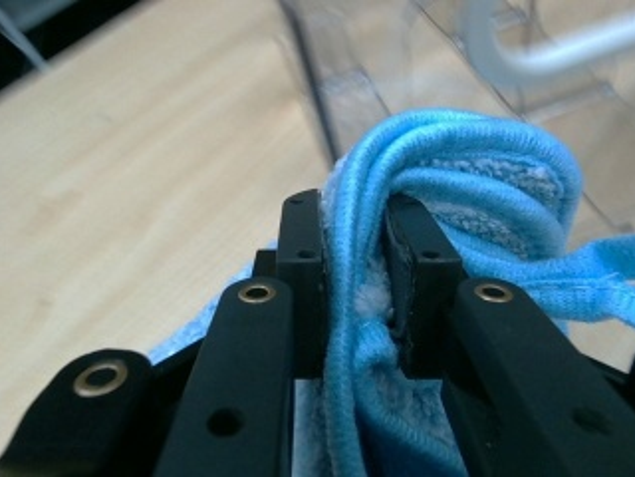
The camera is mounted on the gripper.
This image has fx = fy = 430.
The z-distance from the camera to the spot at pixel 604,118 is twenty centimetres.
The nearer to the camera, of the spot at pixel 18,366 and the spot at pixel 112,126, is the spot at pixel 18,366.
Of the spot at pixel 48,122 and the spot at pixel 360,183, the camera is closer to the spot at pixel 360,183.
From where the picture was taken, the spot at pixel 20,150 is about thirty-one centimetres away.
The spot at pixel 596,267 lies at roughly nine centimetres from the camera.
